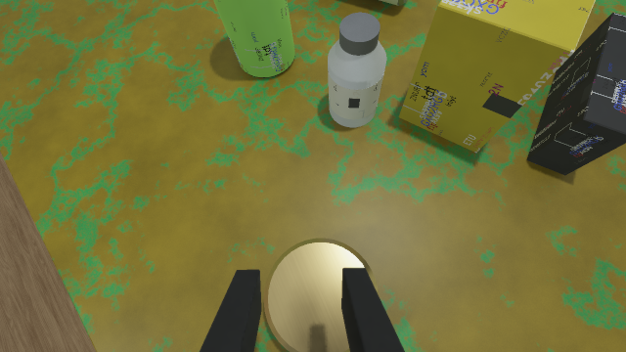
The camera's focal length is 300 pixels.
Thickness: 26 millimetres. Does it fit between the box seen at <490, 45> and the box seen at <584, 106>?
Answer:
yes
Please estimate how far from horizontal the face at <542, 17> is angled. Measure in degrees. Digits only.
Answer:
0
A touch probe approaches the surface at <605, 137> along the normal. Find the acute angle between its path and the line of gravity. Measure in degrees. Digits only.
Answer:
90
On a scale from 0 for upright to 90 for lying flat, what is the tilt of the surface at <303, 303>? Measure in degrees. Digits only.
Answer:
90
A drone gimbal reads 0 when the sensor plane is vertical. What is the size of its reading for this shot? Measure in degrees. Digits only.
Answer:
68
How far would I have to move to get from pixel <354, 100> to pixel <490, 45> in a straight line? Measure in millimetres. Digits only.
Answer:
108
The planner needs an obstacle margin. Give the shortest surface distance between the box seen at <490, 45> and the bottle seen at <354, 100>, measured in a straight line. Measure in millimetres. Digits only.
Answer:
24
